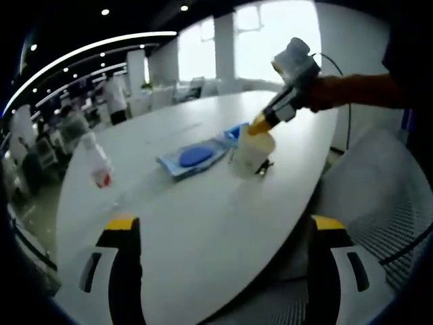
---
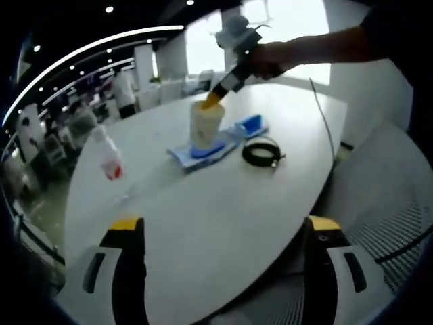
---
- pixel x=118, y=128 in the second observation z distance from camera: 70.2 centimetres
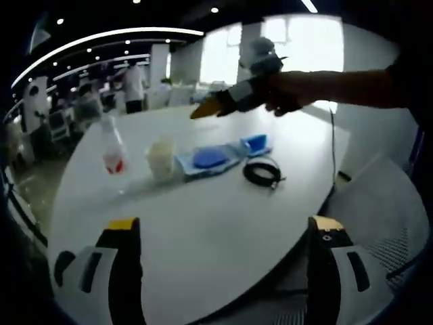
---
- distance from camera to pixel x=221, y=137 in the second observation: 46.1 centimetres
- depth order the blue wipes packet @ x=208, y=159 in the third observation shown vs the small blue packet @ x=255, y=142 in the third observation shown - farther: the small blue packet
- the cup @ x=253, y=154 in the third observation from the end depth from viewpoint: 23.1 centimetres
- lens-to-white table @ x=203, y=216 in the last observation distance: 26.0 centimetres
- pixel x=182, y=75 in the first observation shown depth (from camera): 384.6 centimetres
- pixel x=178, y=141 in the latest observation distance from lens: 53.1 centimetres
